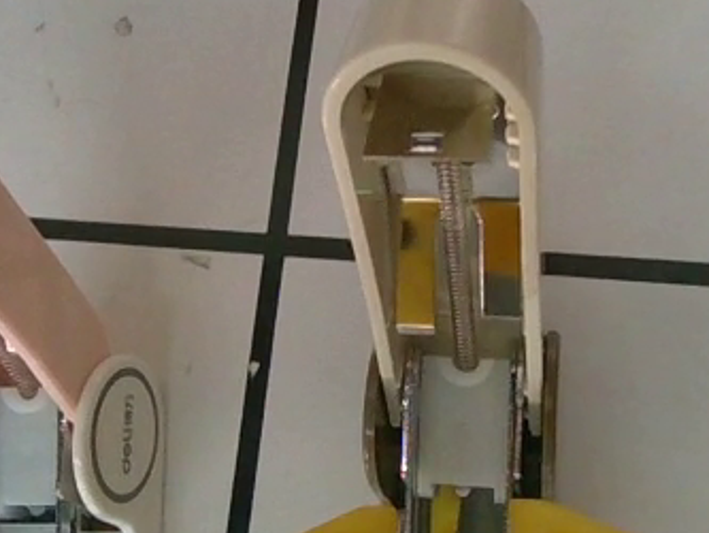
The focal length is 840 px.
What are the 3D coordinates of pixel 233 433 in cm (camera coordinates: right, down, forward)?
(-2.1, 2.9, 14.9)

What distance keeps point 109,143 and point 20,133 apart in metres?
0.019

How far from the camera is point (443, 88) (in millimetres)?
84

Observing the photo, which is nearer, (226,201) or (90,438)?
(90,438)

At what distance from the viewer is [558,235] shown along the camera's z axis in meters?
0.142

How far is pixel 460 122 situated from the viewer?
0.084m

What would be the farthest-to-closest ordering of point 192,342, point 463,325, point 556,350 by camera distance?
point 192,342 > point 556,350 > point 463,325

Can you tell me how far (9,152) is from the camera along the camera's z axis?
0.170 m

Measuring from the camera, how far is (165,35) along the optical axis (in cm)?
16.6

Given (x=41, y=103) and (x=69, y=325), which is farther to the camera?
(x=41, y=103)

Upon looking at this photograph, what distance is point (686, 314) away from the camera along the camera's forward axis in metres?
0.134

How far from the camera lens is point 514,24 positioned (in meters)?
0.084

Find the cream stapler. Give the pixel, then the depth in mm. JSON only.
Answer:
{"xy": [441, 146], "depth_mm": 85}

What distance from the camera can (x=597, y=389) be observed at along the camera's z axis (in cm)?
13.6

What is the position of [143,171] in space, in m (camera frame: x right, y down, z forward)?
(-0.039, -0.018, 0.162)

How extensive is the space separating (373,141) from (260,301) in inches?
2.81

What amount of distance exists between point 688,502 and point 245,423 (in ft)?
0.245

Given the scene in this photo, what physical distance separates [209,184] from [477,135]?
84mm
